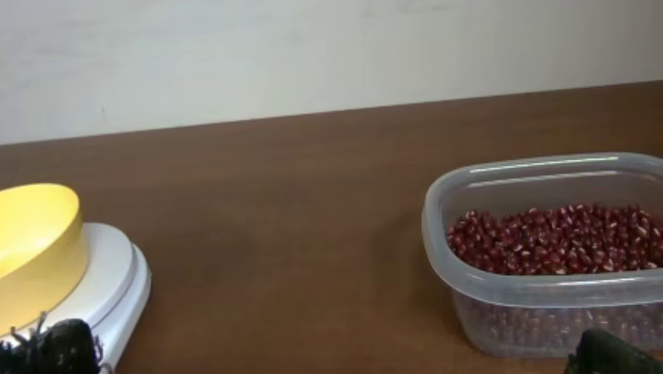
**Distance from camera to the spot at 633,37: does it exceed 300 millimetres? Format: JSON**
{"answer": true}

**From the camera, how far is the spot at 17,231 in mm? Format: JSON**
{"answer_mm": 364}

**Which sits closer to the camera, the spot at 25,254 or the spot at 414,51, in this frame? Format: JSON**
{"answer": "spot at 25,254"}

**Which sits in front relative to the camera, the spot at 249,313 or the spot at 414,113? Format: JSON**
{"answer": "spot at 249,313"}

